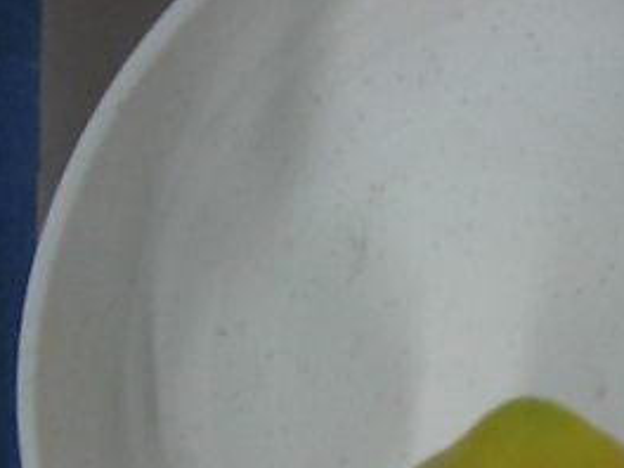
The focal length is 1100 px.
The camera sees pixel (57, 325) at a depth of 7 in.
Pixel (15, 29) appears at a camera distance of 8 in.
In the real scene, pixel (15, 29) and pixel (339, 10) are separated by 2 in, point to point.
